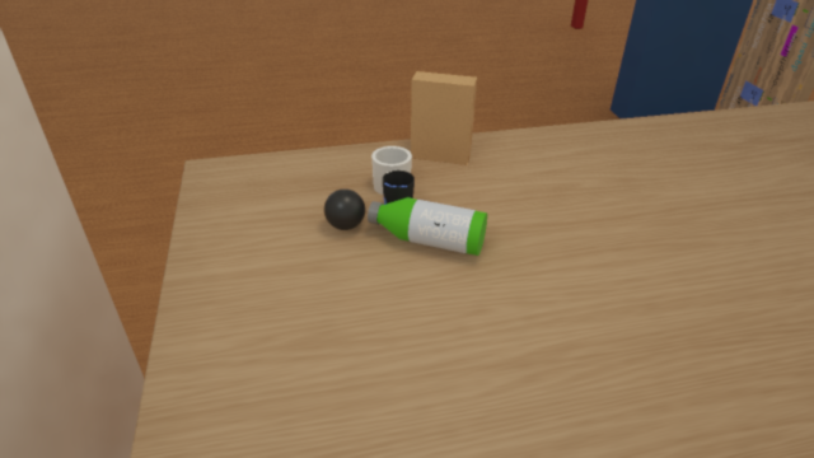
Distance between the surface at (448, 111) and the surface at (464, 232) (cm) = 25
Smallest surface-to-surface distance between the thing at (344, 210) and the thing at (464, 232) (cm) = 1
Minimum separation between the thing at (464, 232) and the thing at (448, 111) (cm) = 18
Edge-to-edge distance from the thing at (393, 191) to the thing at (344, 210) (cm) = 4
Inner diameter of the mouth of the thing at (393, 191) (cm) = 4
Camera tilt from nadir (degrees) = 53
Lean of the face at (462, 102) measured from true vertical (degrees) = 0
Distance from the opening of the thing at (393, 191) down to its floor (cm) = 5
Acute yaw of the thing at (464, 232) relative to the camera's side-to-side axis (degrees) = 18
